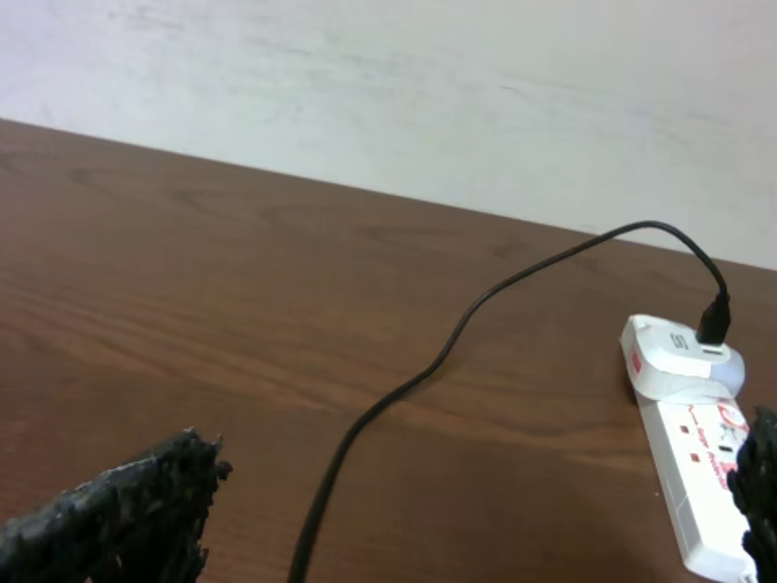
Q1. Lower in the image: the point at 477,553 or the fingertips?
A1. the point at 477,553

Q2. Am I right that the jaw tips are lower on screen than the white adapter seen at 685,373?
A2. yes

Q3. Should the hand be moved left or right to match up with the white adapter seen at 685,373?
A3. right

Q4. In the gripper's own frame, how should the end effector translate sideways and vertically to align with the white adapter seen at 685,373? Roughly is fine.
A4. right 0.14m and down 0.11m

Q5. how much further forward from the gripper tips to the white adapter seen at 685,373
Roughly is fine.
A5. around 0.21m

